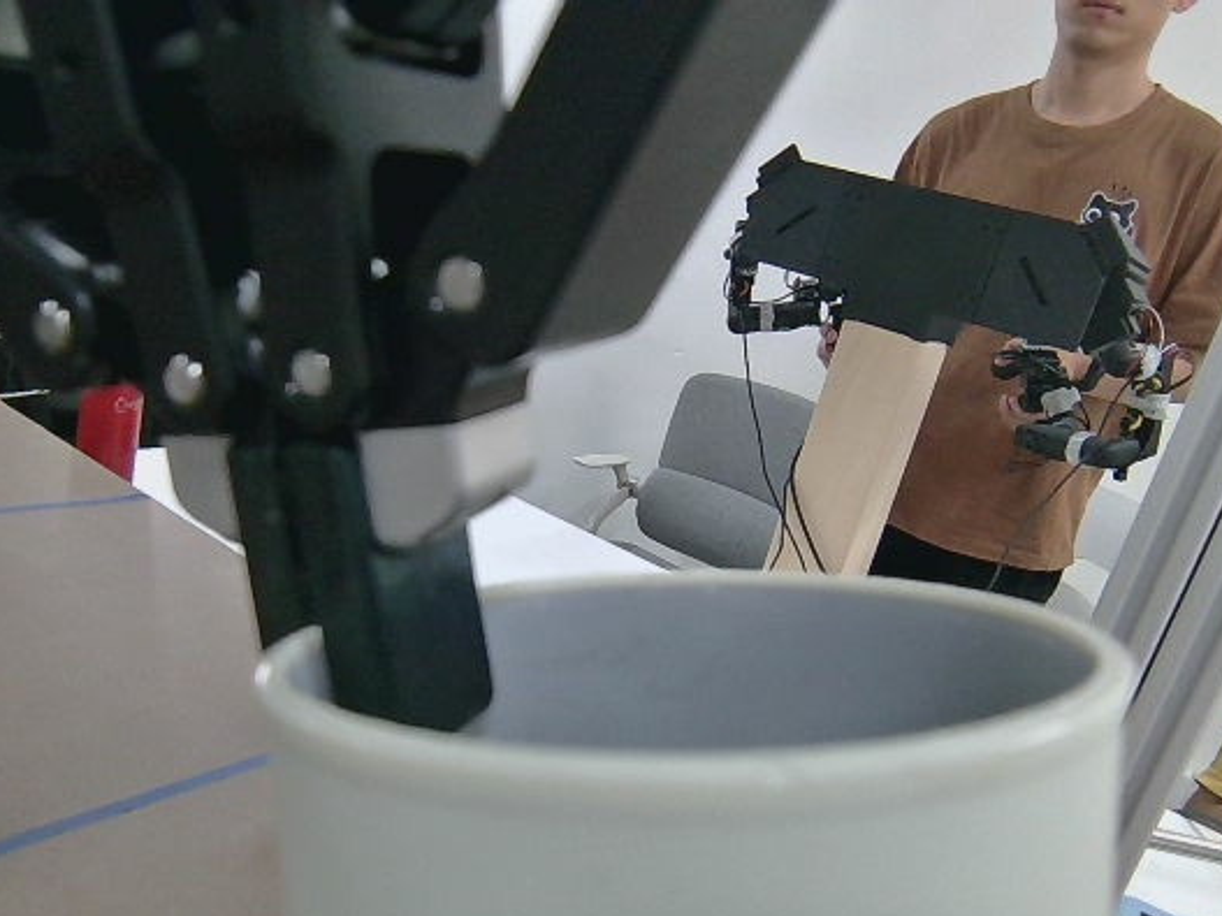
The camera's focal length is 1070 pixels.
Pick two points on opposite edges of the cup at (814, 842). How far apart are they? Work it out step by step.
Physical span ≈ 8.1 cm
Endpoints: (281, 842), (1114, 842)
Span in pixels = 1114 - 281 = 833 px
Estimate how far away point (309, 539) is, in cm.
11.9
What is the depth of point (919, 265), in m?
1.145
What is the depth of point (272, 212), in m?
0.105
